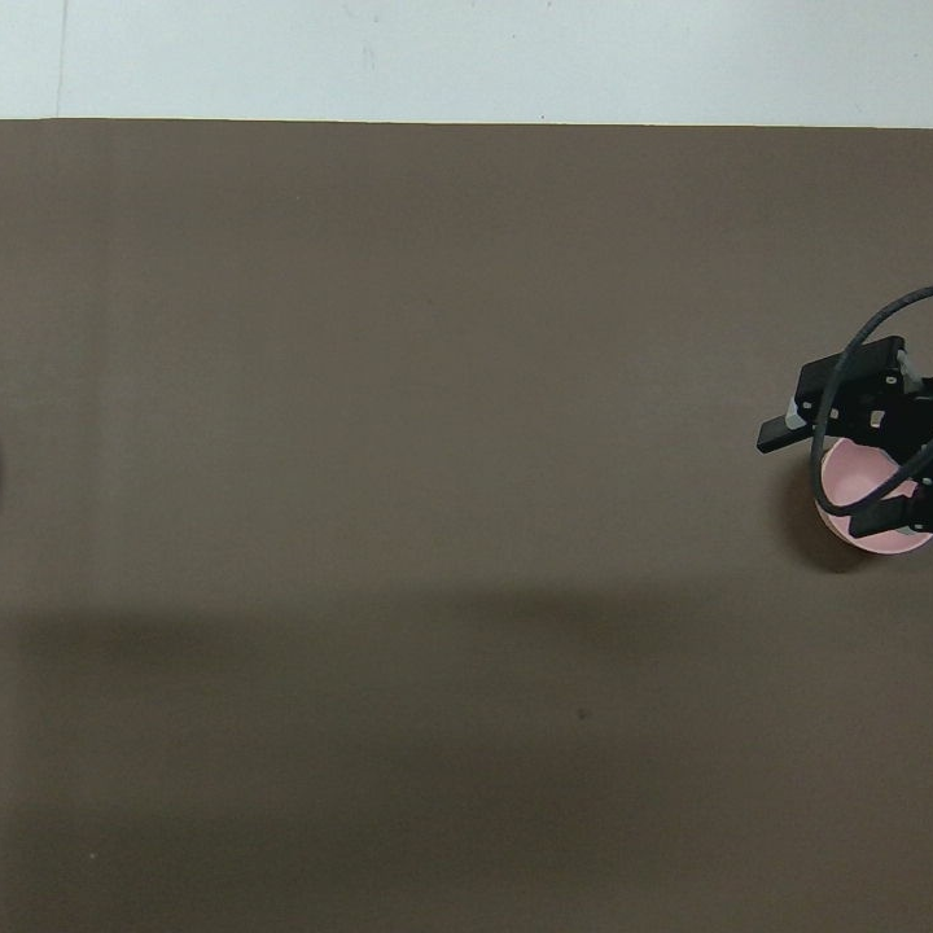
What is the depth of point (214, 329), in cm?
89.5
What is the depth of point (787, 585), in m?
0.867
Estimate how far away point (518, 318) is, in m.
0.901
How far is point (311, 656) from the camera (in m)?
0.854
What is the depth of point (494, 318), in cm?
90.1
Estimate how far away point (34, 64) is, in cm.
93.6
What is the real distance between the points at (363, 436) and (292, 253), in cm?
20.3
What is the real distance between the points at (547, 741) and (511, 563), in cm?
17.3
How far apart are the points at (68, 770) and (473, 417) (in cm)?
50.8
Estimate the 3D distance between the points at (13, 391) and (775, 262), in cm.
78.6
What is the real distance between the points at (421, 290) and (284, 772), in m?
0.491
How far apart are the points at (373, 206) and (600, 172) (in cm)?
24.0
